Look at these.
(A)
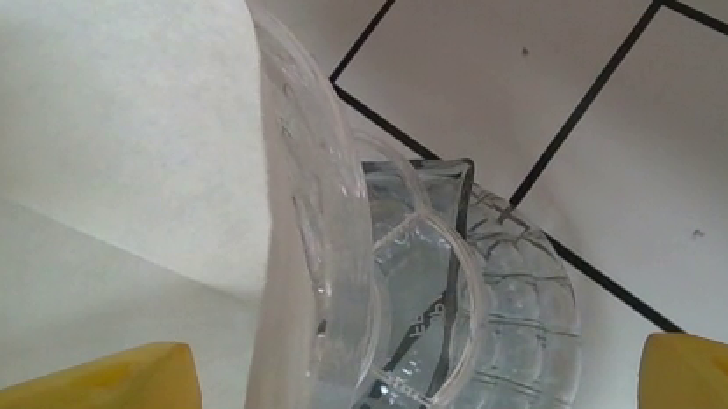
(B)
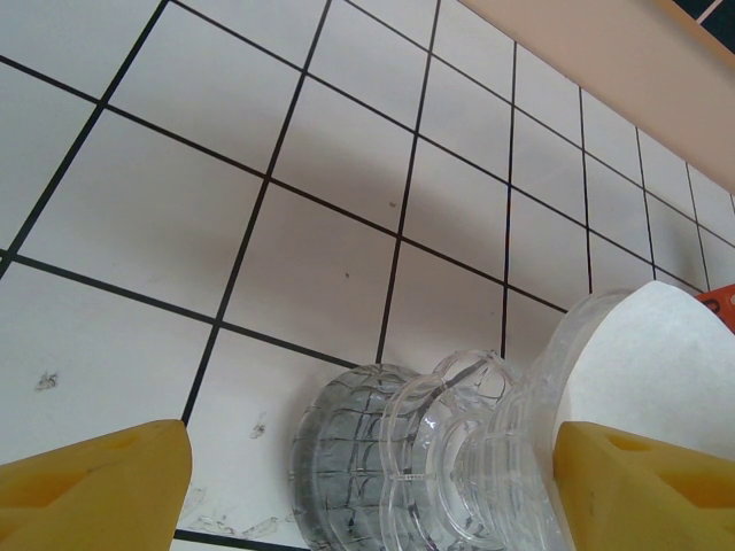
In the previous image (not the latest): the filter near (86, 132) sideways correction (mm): 56 left
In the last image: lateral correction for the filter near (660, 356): right
